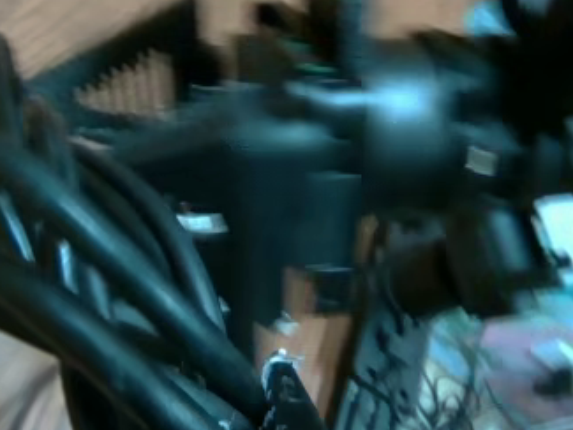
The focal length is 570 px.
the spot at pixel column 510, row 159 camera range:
16.4 centimeters
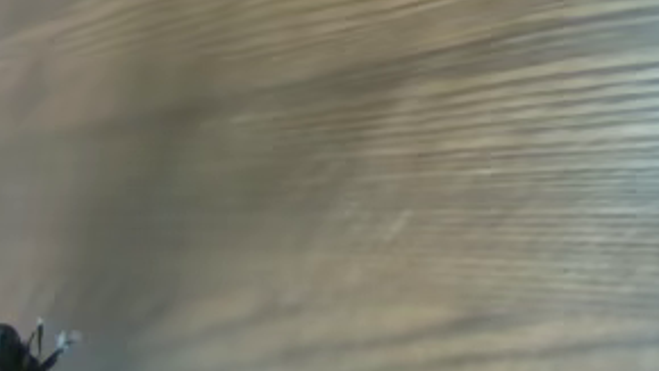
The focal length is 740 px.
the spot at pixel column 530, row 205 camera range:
23.4 centimeters
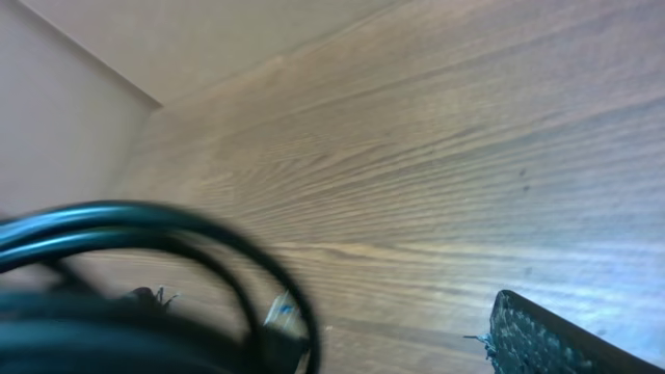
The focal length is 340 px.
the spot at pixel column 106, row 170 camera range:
82.5 centimeters
